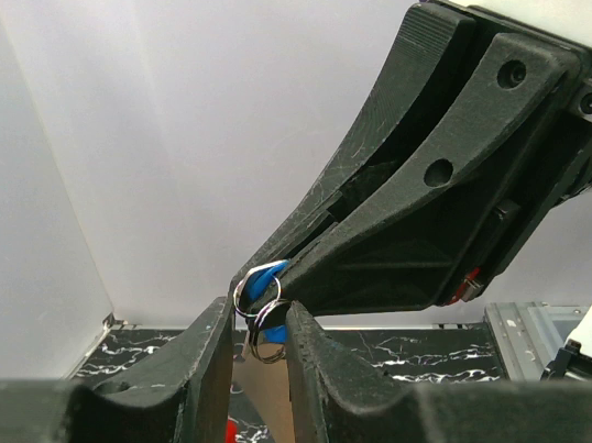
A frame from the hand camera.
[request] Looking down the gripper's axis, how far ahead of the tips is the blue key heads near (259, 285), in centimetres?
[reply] 0.8
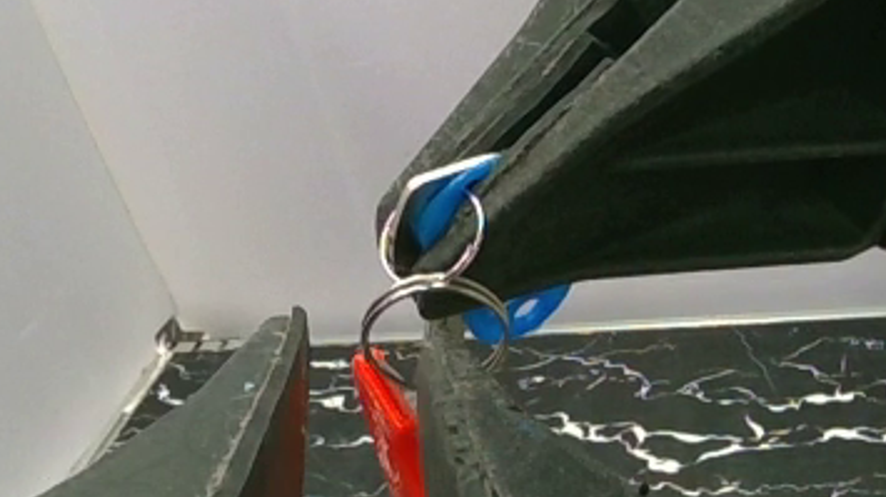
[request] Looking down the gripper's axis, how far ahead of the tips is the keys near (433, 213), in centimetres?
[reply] 1.6
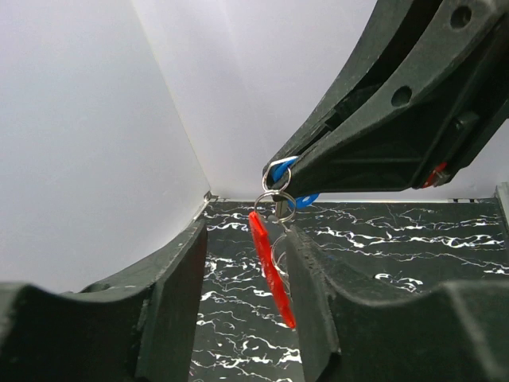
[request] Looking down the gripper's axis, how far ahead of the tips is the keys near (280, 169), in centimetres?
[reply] 3.7
